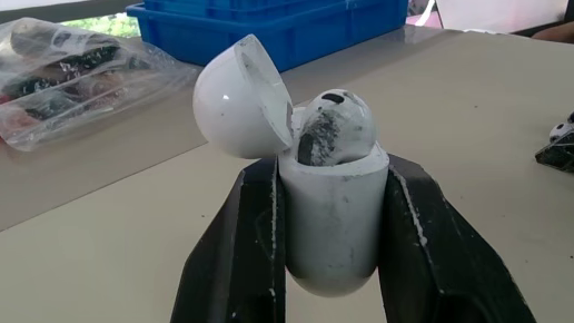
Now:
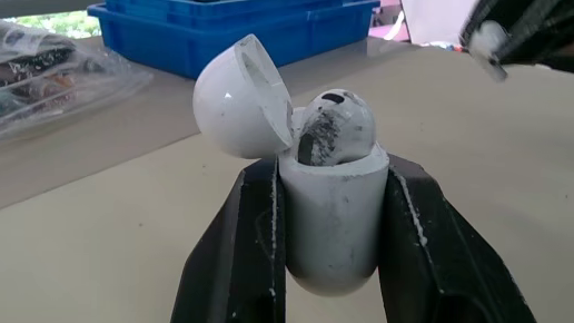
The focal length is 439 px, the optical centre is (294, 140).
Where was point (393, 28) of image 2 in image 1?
[421, 18]
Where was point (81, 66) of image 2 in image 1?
[128, 63]
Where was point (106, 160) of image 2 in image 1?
[160, 154]
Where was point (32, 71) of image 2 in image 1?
[81, 70]
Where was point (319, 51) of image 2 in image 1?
[358, 41]
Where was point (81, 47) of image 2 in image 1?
[126, 44]
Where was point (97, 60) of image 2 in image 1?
[142, 57]
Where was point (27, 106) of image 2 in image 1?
[79, 104]
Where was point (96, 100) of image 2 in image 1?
[143, 96]
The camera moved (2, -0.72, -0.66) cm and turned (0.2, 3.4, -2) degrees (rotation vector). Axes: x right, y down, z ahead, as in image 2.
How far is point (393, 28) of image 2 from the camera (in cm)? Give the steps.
Same point in image 1: (421, 18)
Lens distortion: small
Corrected for the turn = (421, 18) rotated by (-0.2, -3.4, 2) degrees = (397, 25)
Disparity in x = 397 - 393 = 4 px, too small to triangulate
Estimated depth ≈ 120.3 cm
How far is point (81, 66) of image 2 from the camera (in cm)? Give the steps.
Same point in image 1: (128, 63)
Lens distortion: small
Corrected for the turn = (128, 63) rotated by (-0.2, -3.4, 2) degrees = (100, 56)
Disparity in x = 100 - 81 = 19 px
Pixels from centre = 100 - 294 = -194 px
Depth = (focal length * move right - pixels from centre * move ahead) / disparity = (439 * 2 - (-194) * (-0.66)) / 19 = (878 - 128.04) / 19 = 749.96 / 19 = 39.5 cm
